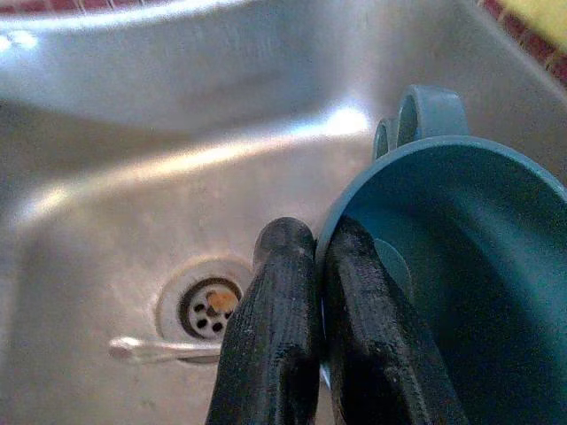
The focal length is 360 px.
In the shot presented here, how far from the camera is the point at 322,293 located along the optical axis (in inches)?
2.80

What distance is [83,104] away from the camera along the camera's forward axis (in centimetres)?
25.9

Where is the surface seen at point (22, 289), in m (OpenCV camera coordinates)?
(-0.206, 0.061, 0.275)

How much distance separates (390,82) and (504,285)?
0.208 metres

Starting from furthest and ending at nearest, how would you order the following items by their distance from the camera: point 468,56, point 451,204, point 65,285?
point 65,285 > point 468,56 > point 451,204

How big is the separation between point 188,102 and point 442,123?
0.228m

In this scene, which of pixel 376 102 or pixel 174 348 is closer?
pixel 174 348

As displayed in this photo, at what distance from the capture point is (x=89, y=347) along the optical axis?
25.8 centimetres

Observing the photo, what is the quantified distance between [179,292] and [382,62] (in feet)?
0.759

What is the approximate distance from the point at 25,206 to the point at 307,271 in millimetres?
313

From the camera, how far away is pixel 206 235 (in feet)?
0.974

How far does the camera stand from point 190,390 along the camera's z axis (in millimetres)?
237

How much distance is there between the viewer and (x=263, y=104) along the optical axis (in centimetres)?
29.1

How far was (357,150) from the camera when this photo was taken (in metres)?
0.308

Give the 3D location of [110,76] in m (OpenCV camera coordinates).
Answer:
(-0.122, -0.093, 0.244)

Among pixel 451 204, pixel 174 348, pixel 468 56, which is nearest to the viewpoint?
pixel 451 204

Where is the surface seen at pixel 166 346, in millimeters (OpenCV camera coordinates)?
(-86, 97, 254)

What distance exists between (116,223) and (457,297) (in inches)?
11.07

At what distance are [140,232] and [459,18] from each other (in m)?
0.280

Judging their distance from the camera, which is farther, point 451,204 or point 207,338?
point 207,338

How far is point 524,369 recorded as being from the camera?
0.094 meters

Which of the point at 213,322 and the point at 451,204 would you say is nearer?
the point at 451,204

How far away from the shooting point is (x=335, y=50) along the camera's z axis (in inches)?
10.06
